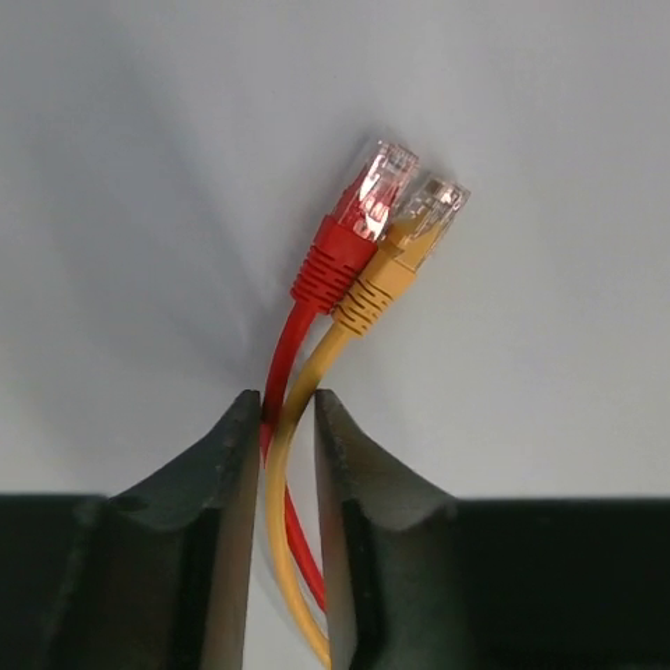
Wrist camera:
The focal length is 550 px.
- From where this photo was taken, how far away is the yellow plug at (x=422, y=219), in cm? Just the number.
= 12.8
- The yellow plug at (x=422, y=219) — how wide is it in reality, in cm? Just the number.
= 1.1
